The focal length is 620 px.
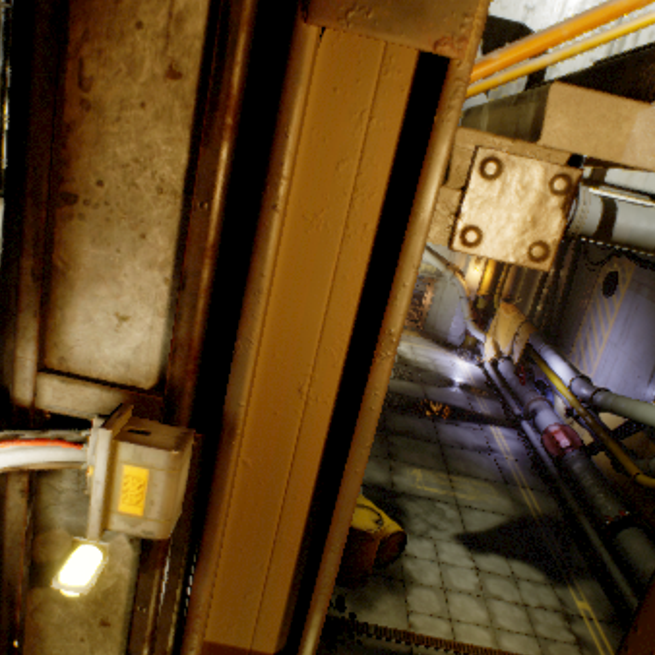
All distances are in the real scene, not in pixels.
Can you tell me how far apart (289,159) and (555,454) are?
657 inches

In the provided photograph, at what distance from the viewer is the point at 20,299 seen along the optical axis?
6.40 ft

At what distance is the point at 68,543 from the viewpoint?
7.45 feet

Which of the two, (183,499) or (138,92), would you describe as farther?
(183,499)

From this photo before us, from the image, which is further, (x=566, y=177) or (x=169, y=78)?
(x=566, y=177)

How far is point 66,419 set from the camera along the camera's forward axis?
2.07 meters

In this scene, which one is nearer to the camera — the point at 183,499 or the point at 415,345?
the point at 183,499

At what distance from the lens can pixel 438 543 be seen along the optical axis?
12254mm

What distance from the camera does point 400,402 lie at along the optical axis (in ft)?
62.2

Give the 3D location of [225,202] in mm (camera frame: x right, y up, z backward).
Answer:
(-307, 375, -1896)

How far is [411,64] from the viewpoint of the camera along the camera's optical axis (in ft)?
6.10

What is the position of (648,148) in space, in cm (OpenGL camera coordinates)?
(130, 72, -254)

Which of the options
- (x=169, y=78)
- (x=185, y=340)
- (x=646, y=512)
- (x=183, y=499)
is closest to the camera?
(x=169, y=78)

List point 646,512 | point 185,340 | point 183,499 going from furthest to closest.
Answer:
point 646,512
point 183,499
point 185,340

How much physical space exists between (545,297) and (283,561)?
22.9 meters

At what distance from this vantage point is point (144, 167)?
188cm

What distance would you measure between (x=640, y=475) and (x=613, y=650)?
404 centimetres

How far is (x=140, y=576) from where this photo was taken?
2.23 metres

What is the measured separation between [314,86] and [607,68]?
1.85 meters

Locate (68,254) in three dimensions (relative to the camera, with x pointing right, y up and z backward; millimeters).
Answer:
(-812, 225, -1965)

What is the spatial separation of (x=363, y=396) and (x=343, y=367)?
183mm

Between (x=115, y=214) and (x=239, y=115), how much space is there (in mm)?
489

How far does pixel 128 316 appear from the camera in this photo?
2.01m
